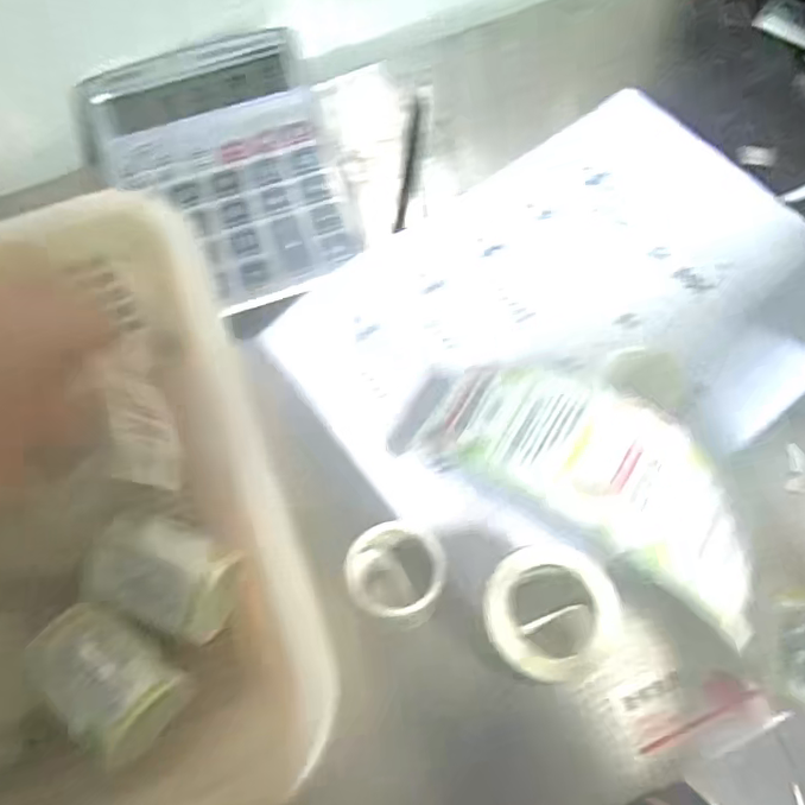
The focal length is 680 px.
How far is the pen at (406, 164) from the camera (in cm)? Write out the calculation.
Edges: (418, 96), (400, 231)
Actual size across the view: about 8.4 cm
Size in the image = sqrt((418 - 400)^2 + (231 - 96)^2) = 136 px
Depth = focal length * actual size / size in the image = 680 * 8.4 / 136 = 42.0 cm
